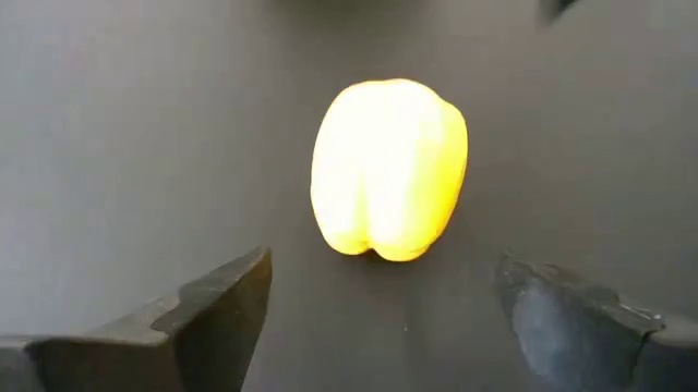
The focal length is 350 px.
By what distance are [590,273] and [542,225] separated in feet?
0.116

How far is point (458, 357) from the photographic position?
181 millimetres

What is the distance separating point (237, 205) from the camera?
0.214m

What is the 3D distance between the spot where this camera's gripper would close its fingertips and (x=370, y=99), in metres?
0.081

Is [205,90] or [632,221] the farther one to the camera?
[205,90]

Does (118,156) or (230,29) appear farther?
(230,29)

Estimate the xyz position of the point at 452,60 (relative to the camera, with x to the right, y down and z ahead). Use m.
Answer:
(0.072, -0.101, 0.254)

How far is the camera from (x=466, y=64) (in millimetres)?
252

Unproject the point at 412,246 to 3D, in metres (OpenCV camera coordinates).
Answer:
(0.025, 0.019, 0.146)

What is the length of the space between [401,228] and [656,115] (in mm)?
214

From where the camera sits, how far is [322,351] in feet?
0.601

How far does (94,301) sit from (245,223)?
3.63 inches

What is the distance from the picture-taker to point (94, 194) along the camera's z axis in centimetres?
21.9

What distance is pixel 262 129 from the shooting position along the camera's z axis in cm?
23.4

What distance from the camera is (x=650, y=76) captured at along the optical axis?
0.805 ft

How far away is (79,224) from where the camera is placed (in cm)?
21.1

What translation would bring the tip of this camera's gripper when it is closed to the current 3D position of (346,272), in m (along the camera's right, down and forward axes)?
(-0.013, 0.022, 0.089)

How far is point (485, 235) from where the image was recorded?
0.671 ft

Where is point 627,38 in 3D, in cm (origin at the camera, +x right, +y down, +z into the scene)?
(20.4, -12.0, 25.9)

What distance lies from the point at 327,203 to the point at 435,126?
2.20 inches

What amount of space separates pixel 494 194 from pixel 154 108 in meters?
0.233

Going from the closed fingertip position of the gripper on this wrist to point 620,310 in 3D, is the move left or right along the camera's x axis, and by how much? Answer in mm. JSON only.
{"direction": "right", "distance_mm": 40}

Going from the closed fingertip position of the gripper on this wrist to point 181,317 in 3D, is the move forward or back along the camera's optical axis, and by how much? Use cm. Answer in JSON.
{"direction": "back", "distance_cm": 4.6}

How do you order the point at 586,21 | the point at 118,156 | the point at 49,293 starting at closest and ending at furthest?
1. the point at 49,293
2. the point at 118,156
3. the point at 586,21

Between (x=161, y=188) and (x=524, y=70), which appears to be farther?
(x=524, y=70)

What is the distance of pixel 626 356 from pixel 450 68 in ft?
0.746

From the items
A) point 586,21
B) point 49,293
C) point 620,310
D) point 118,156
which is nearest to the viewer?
point 620,310
